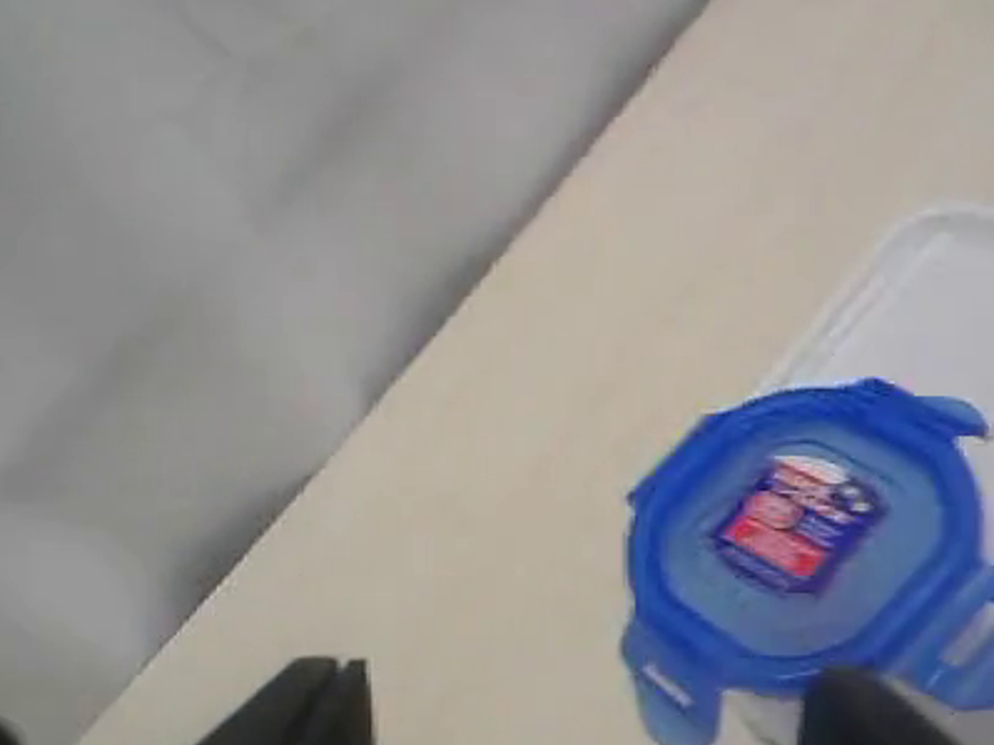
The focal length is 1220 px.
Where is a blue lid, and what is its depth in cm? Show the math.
Pixel: (808, 529)
Opposite edges: (631, 584), (979, 535)
Span in pixels = sqrt((979 - 631)^2 + (584 - 535)^2) = 351 px
Real span ≈ 8.3 cm
Depth = focal length * real span / span in pixels = 1220 * 8.3 / 351 = 28.8 cm
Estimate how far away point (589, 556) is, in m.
0.555
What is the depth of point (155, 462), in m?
0.613
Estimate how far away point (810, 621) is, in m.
0.279
